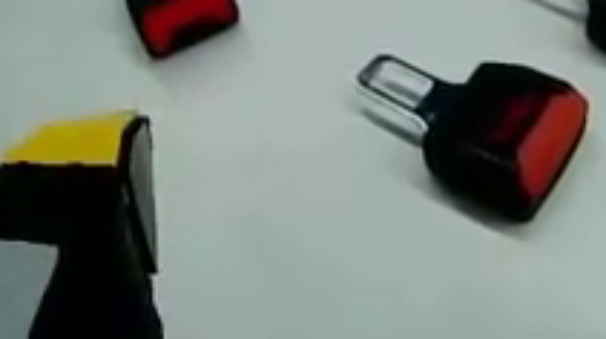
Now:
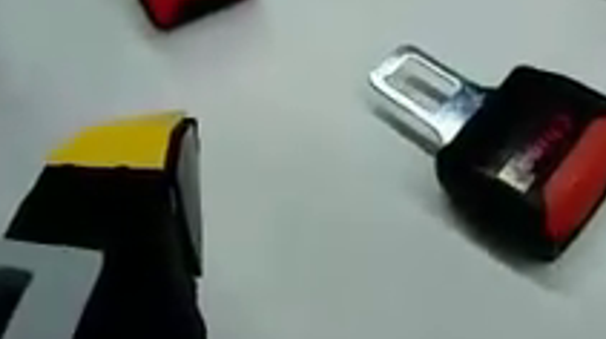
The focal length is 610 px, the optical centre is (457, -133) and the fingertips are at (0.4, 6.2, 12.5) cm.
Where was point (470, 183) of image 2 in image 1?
[452, 161]
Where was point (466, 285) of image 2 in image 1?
[451, 250]
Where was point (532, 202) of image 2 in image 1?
[509, 169]
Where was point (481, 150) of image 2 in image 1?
[458, 134]
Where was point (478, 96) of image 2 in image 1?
[449, 91]
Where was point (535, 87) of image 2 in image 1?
[500, 78]
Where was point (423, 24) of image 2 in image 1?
[395, 36]
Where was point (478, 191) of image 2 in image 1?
[459, 167]
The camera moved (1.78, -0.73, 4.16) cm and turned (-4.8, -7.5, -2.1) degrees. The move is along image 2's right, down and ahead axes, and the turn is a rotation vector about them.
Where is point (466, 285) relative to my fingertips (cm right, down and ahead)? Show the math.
Same point in image 1: (451, 250)
Lens distortion: too large to triangulate
Estimated depth ~ 15.0 cm
Right of the camera ~ 0.3 cm
Down from the camera ~ 12.5 cm
From the fingertips = (right, down, depth) - fingertips = (0.3, 12.5, 15.0) - (0.4, 6.2, 12.5) = (-0.1, 6.3, 2.5) cm
Between the fingers? no
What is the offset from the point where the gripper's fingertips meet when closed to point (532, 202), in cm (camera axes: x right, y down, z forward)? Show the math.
Same point in image 1: (509, 169)
Lens distortion: too large to triangulate
Estimated depth ~ 15.0 cm
Right of the camera ~ 2.1 cm
Down from the camera ~ 9.3 cm
From the fingertips = (right, down, depth) - fingertips = (2.1, 9.3, 15.0) - (0.4, 6.2, 12.5) = (1.7, 3.1, 2.5) cm
Between the fingers? no
